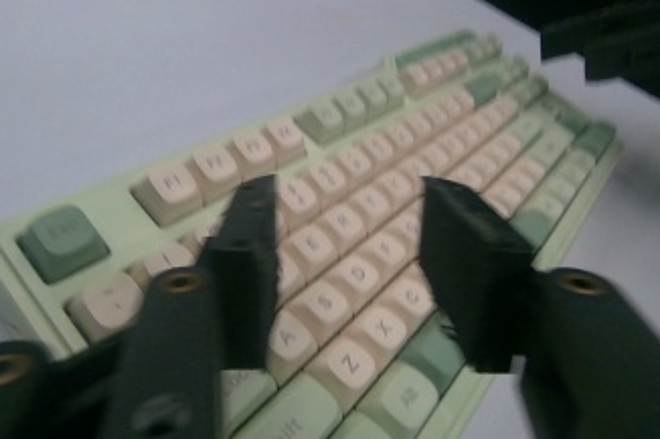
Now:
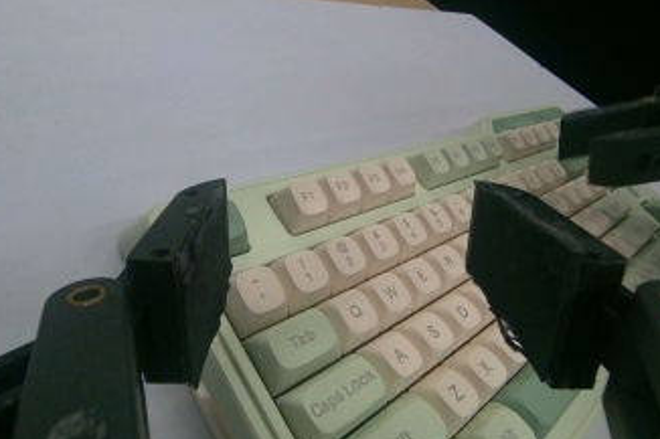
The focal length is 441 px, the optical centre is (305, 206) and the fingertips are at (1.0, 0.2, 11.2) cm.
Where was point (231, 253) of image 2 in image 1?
[78, 265]
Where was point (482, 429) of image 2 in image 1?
[381, 394]
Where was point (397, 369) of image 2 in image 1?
[284, 354]
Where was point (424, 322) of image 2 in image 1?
[314, 294]
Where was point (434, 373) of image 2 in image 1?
[328, 347]
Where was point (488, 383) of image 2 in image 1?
[386, 345]
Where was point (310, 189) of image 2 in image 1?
[175, 173]
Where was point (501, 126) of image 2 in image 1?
[405, 61]
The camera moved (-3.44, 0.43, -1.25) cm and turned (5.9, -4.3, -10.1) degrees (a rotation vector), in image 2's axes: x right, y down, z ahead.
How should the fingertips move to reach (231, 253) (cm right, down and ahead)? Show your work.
Same point in image 1: (78, 265)
Lens distortion: small
Without the rotation = (78, 265) rotated by (-5.9, 4.3, 10.1) degrees = (105, 271)
Parallax in x = 105 - 231 = -126 px
Pixels from centre = 105 - 305 = -200 px
Depth = (focal length × move right - pixels from centre × move ahead) / parallax = (441 × (-3.44) - (-200) × (-1.25)) / (-126) = (-1517.04 - 250) / (-126) = -1767.04 / (-126) = 14.0 cm
Right of the camera = (x - centre x) × depth / focal length = (231 - 305) × 14.0 / 441 = -2.3 cm
Down from the camera = (y - centre y) × depth / focal length = (253 - 206) × 14.0 / 441 = 1.5 cm
Offset = (right, down, depth) - fingertips = (-2.3, 1.5, 14.0) - (1.0, 0.2, 11.2) = (-3.3, 1.3, 2.8) cm
Would closing now pinch that exact spot? no
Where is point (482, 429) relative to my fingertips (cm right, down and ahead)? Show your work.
Same point in image 1: (381, 394)
Lens distortion: small
Without the rotation = (381, 394) rotated by (-5.9, 4.3, 10.1) degrees = (380, 468)
Parallax in x = 380 - 482 = -102 px
Pixels from centre = 380 - 305 = 75 px
Depth = (focal length × move right - pixels from centre × move ahead) / parallax = (441 × (-3.44) - 75 × (-1.25)) / (-102) = (-1517.04 - (-93.75)) / (-102) = -1423.29 / (-102) = 14.0 cm
Right of the camera = (x - centre x) × depth / focal length = (482 - 305) × 14.0 / 441 = 5.6 cm
Down from the camera = (y - centre y) × depth / focal length = (429 - 206) × 14.0 / 441 = 7.1 cm
Offset = (right, down, depth) - fingertips = (5.6, 7.1, 14.0) - (1.0, 0.2, 11.2) = (4.6, 6.9, 2.8) cm
Would closing now pinch that exact spot? no
